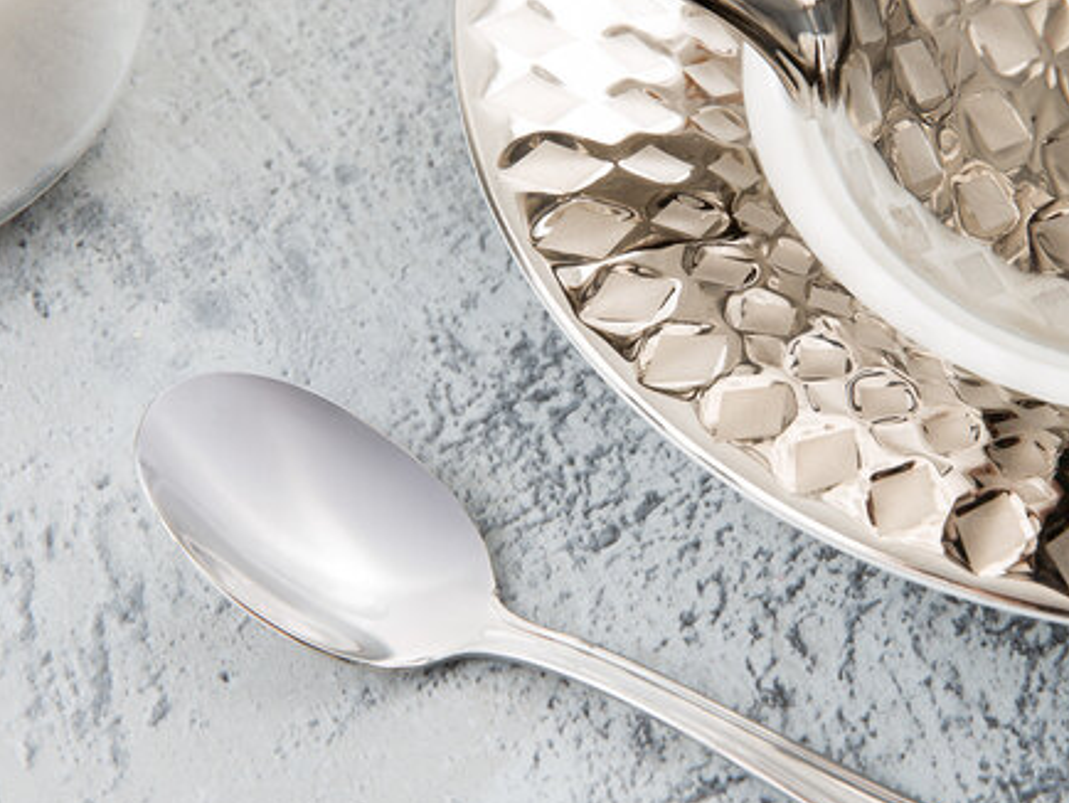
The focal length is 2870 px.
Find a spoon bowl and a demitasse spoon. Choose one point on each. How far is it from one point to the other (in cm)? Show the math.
Spoon bowl: at (316, 520), depth: about 27.3 cm
Demitasse spoon: at (439, 604), depth: about 27.1 cm
Gap across the image: about 1.4 cm
Depth gap = 27.3 - 27.1 = 0.2 cm
Distance = sqrt(gap across the image^2 + depth gap^2) = sqrt(1.4^2 + 0.2^2) = 1.4 cm
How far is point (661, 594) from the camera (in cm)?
27.6
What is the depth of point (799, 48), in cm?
25.9
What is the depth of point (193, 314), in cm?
29.5
